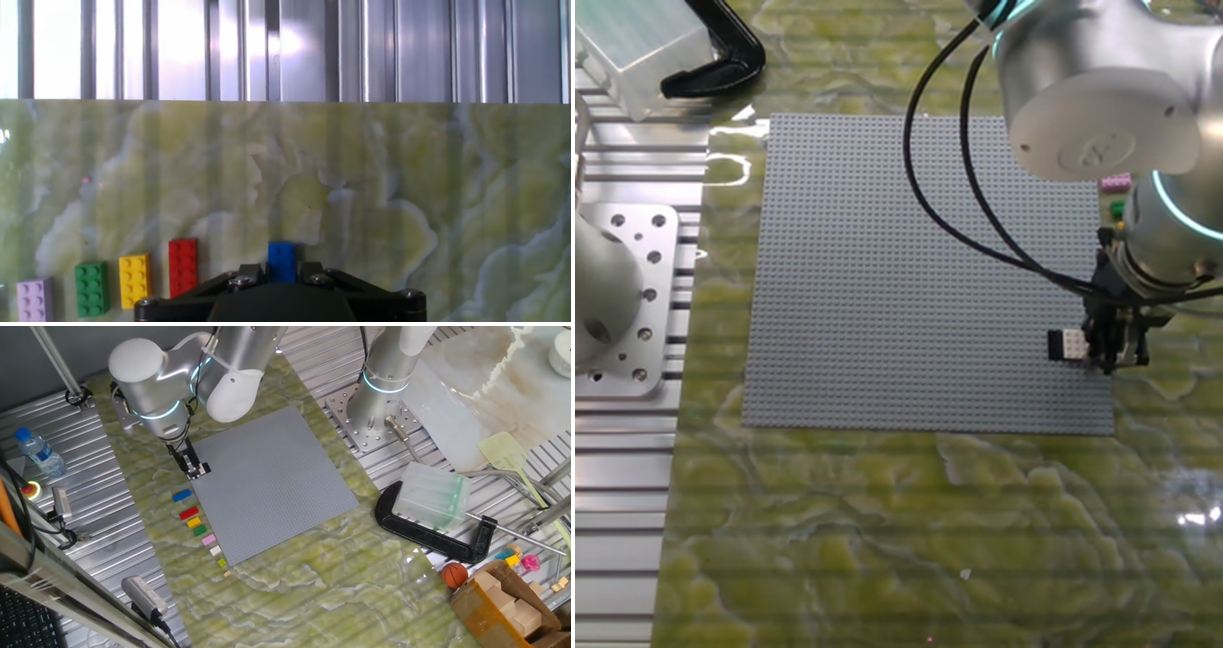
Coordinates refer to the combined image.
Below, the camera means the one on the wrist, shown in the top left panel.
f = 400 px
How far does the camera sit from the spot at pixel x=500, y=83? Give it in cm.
27.4 cm.

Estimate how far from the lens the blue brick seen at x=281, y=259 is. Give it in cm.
23.6 cm.

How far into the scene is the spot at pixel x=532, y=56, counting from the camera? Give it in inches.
10.9 in.

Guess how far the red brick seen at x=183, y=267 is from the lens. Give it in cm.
25.3 cm.

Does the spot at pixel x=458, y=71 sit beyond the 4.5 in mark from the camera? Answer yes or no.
Yes.

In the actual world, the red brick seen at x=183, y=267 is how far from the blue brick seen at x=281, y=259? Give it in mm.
65 mm.

